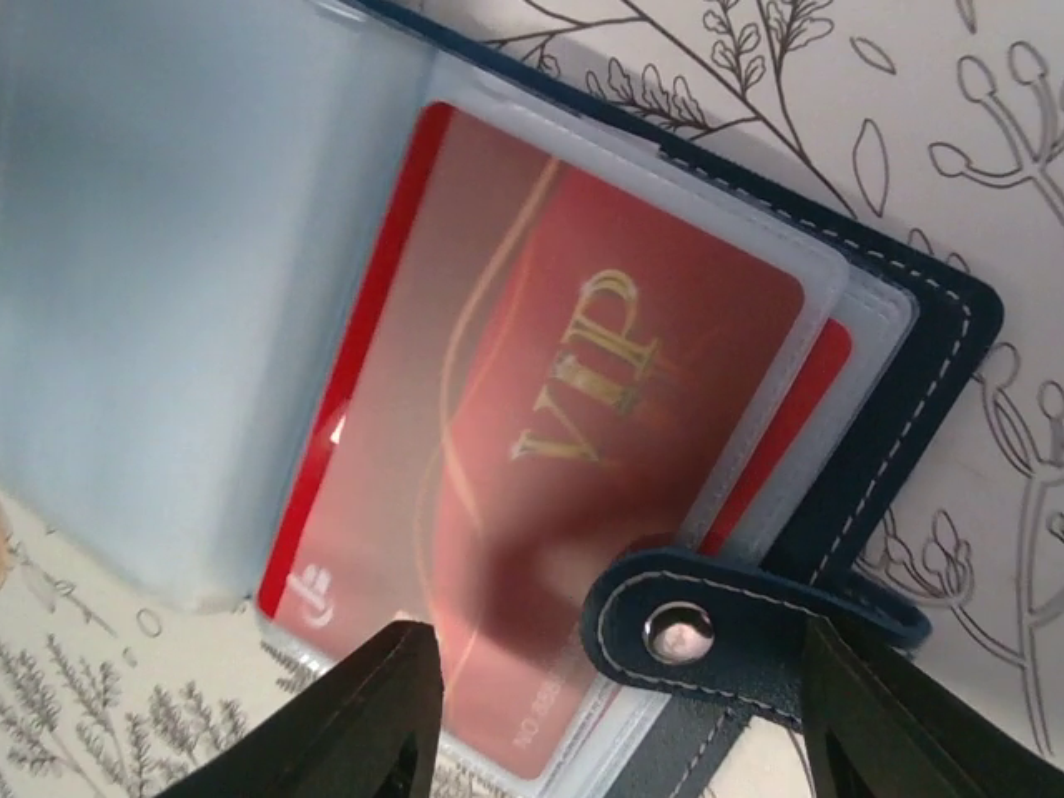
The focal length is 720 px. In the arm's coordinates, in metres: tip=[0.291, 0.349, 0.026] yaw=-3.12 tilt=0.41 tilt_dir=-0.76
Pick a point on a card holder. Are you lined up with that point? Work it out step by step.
Card holder: pixel (925, 358)
Where the gripper would land: (629, 658)
Error right in the picture ≈ 0.035 m
Error up in the picture ≈ 0.040 m
Picture right, in the arm's axes = (cos(yaw), sin(yaw)) = (cos(-3.12), sin(-3.12)) = (-1.000, -0.022)
Picture up, in the arm's axes = (-sin(yaw), cos(yaw)) = (0.022, -1.000)
Move = error right × picture right + error up × picture up = 0.035 × (-1.000, -0.022) + 0.040 × (0.022, -1.000) = (-0.034, -0.041) m
Goal = tip + move = (0.291, 0.349) + (-0.034, -0.041) = (0.257, 0.308) m
Length of the move = √((-0.034)² + (-0.041)²) = 0.053 m
Lined up (within 0.02 m)? 0.053 ≥ 0.02, so no
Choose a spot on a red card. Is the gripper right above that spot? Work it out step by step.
Red card: pixel (572, 433)
Where the gripper would land: (629, 658)
Error right in the picture ≈ -0.008 m
Error up in the picture ≈ 0.030 m
Picture right, in the arm's axes = (cos(yaw), sin(yaw)) = (cos(-3.12), sin(-3.12)) = (-1.000, -0.022)
Picture up, in the arm's axes = (-sin(yaw), cos(yaw)) = (0.022, -1.000)
Move = error right × picture right + error up × picture up = -0.008 × (-1.000, -0.022) + 0.030 × (0.022, -1.000) = (0.009, -0.030) m
Goal = tip + move = (0.291, 0.349) + (0.009, -0.030) = (0.300, 0.319) m
Length of the move = √(0.009² + (-0.030)²) = 0.031 m
Lined up (within 0.02 m)? 0.031 ≥ 0.02, so no
